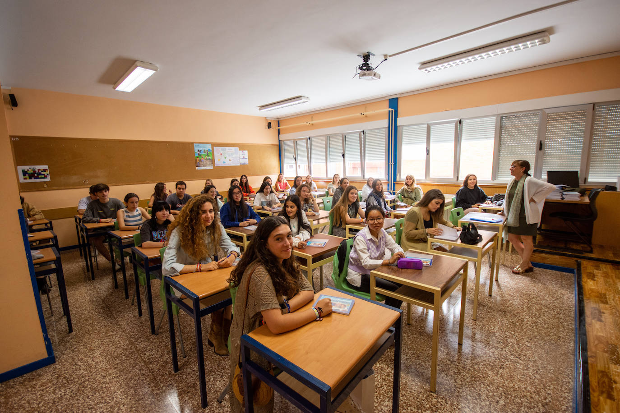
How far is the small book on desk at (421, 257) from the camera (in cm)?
228.7
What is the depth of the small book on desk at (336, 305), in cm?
148.6
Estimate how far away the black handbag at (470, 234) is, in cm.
275.4
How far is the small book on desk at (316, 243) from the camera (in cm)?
288.9
